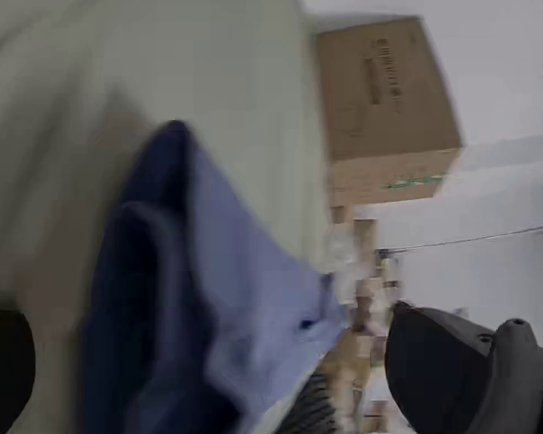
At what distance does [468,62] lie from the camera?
1323mm

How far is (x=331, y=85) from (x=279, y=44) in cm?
73.1

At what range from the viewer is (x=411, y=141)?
3.187ft

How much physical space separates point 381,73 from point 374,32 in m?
0.22

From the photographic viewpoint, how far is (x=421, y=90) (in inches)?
39.37

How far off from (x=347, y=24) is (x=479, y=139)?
5.540ft

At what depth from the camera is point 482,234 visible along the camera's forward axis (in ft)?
9.77

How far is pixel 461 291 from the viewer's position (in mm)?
2996

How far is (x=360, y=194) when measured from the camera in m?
1.30

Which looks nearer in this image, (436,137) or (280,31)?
(280,31)

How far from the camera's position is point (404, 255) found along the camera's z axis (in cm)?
325.0

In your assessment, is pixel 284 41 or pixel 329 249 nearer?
pixel 284 41

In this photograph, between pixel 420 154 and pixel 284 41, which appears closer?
pixel 284 41

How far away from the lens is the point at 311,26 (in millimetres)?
1138

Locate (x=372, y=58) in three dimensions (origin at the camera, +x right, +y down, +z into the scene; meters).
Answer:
(0.412, -0.587, 1.082)

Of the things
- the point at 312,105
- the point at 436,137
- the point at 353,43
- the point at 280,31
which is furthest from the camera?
the point at 353,43

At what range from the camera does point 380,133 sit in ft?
3.30

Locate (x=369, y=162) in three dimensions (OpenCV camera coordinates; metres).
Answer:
(0.330, -0.172, 1.025)

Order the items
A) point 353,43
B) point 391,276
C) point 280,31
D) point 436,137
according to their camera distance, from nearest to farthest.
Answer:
point 280,31
point 436,137
point 353,43
point 391,276

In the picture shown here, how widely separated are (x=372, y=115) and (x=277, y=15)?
26.44 inches

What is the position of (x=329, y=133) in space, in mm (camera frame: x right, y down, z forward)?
(206, -280, 1052)

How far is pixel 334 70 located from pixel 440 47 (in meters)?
0.63

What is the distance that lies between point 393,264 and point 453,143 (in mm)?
2521
